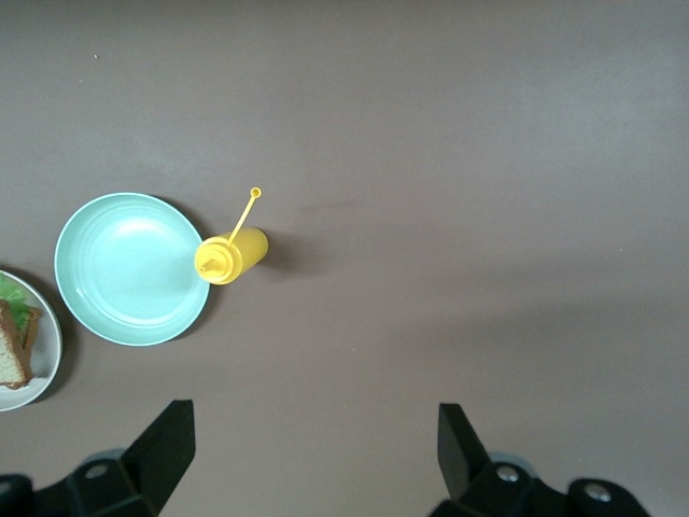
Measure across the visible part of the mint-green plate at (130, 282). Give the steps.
True size: about 19.6 cm
Edge pixels: (116, 194), (144, 344)
Size in the image = sqrt((144 - 116)^2 + (344 - 194)^2) = 153 px
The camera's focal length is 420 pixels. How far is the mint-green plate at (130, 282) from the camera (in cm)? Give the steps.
Depth = focal length * true size / size in the image = 420 * 19.6 / 153 = 53.8 cm
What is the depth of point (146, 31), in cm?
50.7
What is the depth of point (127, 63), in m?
0.51
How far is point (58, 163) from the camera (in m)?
0.53
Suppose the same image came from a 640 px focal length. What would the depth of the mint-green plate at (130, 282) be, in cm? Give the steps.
Depth = focal length * true size / size in the image = 640 * 19.6 / 153 = 82.0 cm
